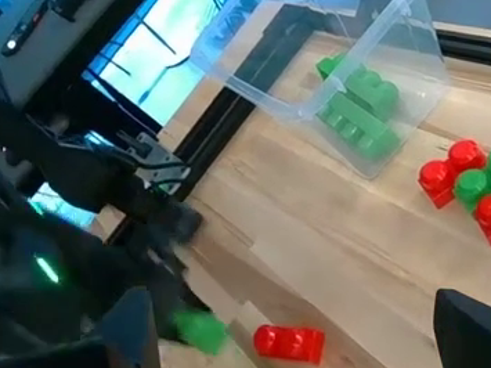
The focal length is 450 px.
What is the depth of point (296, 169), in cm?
56.9
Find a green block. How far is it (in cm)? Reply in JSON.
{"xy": [477, 183], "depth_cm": 39.0}
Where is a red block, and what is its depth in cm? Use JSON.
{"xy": [281, 342], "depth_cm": 43.1}
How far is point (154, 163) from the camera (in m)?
0.694
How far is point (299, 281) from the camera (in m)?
0.490
